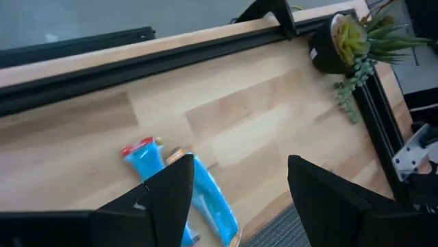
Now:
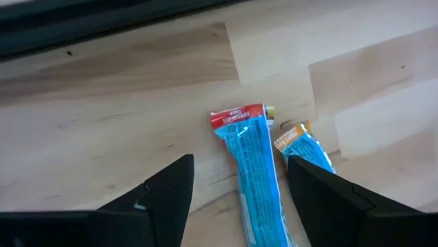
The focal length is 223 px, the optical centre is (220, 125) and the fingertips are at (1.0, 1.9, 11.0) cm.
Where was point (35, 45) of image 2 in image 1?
out of view
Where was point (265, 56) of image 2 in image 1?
[155, 109]
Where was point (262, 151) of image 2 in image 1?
[156, 165]
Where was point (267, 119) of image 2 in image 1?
[157, 145]
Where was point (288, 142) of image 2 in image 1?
[176, 159]
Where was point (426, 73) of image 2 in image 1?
[260, 110]
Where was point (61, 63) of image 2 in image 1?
[6, 126]
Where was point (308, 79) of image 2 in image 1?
[186, 120]
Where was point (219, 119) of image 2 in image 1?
[127, 150]
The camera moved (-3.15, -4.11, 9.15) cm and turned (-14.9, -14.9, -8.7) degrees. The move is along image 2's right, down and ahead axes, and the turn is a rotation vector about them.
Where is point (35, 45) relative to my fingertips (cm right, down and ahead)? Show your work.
Match in image 1: out of view, so can't triangulate
Estimated depth ≈ 12.2 cm
Right of the camera ≈ -10.3 cm
Down from the camera ≈ -4.4 cm
From the fingertips = (right, down, depth) − fingertips = (-10.3, -4.4, 12.2) − (1.0, 1.9, 11.0) = (-11.3, -6.3, 1.2) cm
Between the fingers? no
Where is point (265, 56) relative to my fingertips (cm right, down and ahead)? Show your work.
Match in image 1: (155, 109)
Lens distortion: small
Without the rotation = (155, 109) rotated by (14.9, 14.9, 8.7) degrees = (221, 44)
Parallax in x = 221 − 265 = -44 px
Pixels from centre = 221 − 220 = 1 px
Depth = (focal length × move right − pixels from centre × move ahead) / parallax = (223 × (-3.15) − 1 × 9.15) / (-44) = (-702.45 − 9.15) / (-44) = -711.6 / (-44) = 16.2 cm
Right of the camera = (x − centre x) × depth / focal length = (265 − 220) × 16.2 / 223 = 3.3 cm
Down from the camera = (y − centre y) × depth / focal length = (56 − 125) × 16.2 / 223 = -5.0 cm
From the fingertips = (right, down, depth) − fingertips = (3.3, -5.0, 16.2) − (1.0, 1.9, 11.0) = (2.3, -6.9, 5.2) cm
Between the fingers? no
